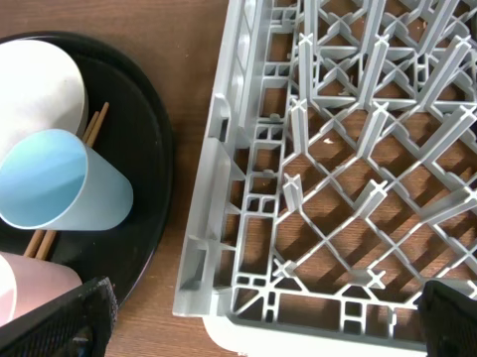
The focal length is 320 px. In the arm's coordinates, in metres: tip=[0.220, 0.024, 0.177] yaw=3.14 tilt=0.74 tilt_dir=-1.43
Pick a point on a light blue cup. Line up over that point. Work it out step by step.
Light blue cup: pixel (62, 191)
Spot straight below the gripper: (293, 285)
Gap right in the picture ≈ -0.201 m
Gap up in the picture ≈ 0.077 m
Picture right, in the arm's axes = (cos(yaw), sin(yaw)) = (cos(3.14), sin(3.14)) = (-1.000, 0.002)
Picture up, in the arm's axes = (-sin(yaw), cos(yaw)) = (-0.002, -1.000)
Move = gap right * picture right + gap up * picture up = -0.201 * (-1.000, 0.002) + 0.077 * (-0.002, -1.000) = (0.201, -0.077) m
Target = tip + move = (0.220, 0.024) + (0.201, -0.077) = (0.421, -0.053) m
Length of the move = sqrt(0.201^2 + (-0.077)^2) = 0.215 m
Lined up before the move (within 0.02 m)? 0.215 >= 0.02, so no
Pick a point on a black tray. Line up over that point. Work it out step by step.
Black tray: pixel (110, 253)
Spot straight below the gripper: (293, 285)
Gap right in the picture ≈ -0.170 m
Gap up in the picture ≈ 0.026 m
Picture right, in the arm's axes = (cos(yaw), sin(yaw)) = (cos(3.14), sin(3.14)) = (-1.000, 0.002)
Picture up, in the arm's axes = (-sin(yaw), cos(yaw)) = (-0.002, -1.000)
Move = gap right * picture right + gap up * picture up = -0.170 * (-1.000, 0.002) + 0.026 * (-0.002, -1.000) = (0.170, -0.026) m
Target = tip + move = (0.220, 0.024) + (0.170, -0.026) = (0.390, -0.002) m
Length of the move = sqrt(0.170^2 + (-0.026)^2) = 0.172 m
Lined up before the move (within 0.02 m)? 0.172 >= 0.02, so no
